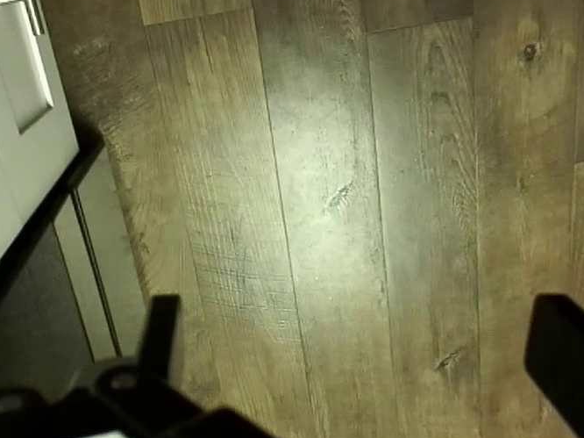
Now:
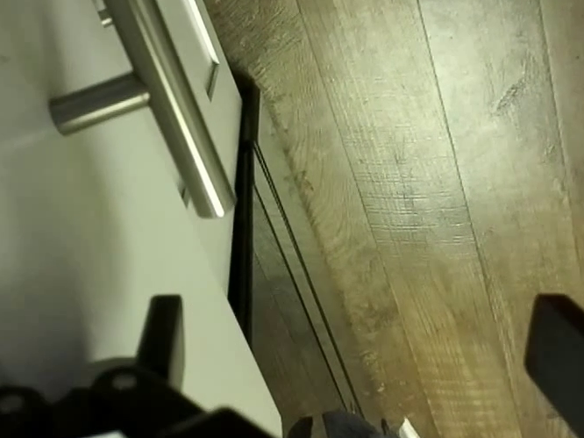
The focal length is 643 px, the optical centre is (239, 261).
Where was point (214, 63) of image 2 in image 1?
[47, 104]
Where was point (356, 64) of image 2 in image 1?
[203, 139]
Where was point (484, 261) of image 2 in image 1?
[306, 348]
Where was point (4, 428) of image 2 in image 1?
on the gripper
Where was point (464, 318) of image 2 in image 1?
[283, 403]
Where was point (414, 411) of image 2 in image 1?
out of view
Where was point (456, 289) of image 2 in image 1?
[278, 373]
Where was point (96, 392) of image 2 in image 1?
on the gripper
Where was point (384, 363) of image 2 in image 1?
out of view
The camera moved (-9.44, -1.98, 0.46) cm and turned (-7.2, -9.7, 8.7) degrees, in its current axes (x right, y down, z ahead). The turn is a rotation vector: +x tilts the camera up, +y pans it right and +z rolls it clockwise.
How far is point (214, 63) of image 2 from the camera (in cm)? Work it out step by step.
In image 1: (47, 104)
Lens distortion: small
Without the rotation = (47, 104) rotated by (7.2, 9.7, -8.7) degrees = (129, 46)
Disparity in x = 129 - 214 = -85 px
Pixels from centre = 129 - 239 = -110 px
Depth = (focal length · move right - pixels from centre · move ahead) / disparity = (643 · (-9.44) - (-110) · 0.46) / (-85) = (-6069.92 - (-50.6)) / (-85) = -6019.32 / (-85) = 70.8 cm
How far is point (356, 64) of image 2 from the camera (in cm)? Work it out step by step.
In image 1: (203, 139)
Lens distortion: small
Without the rotation = (203, 139) rotated by (7.2, 9.7, -8.7) degrees = (287, 51)
Disparity in x = 287 - 356 = -69 px
Pixels from centre = 287 - 239 = 48 px
Depth = (focal length · move right - pixels from centre · move ahead) / disparity = (643 · (-9.44) - 48 · 0.46) / (-69) = (-6069.92 - 22.08) / (-69) = -6092 / (-69) = 88.3 cm
